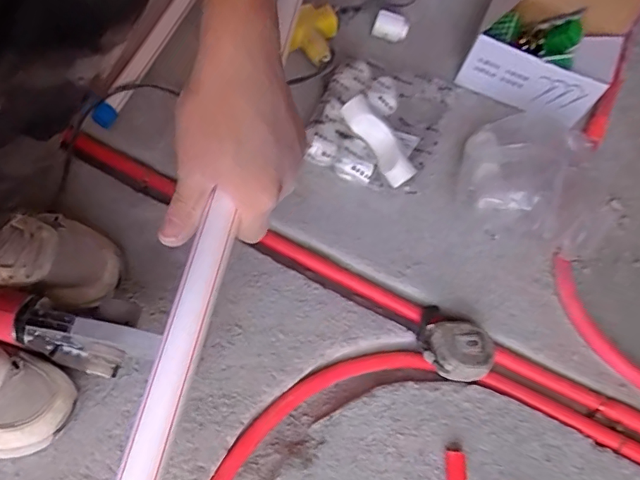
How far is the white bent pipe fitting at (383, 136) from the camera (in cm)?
62.5
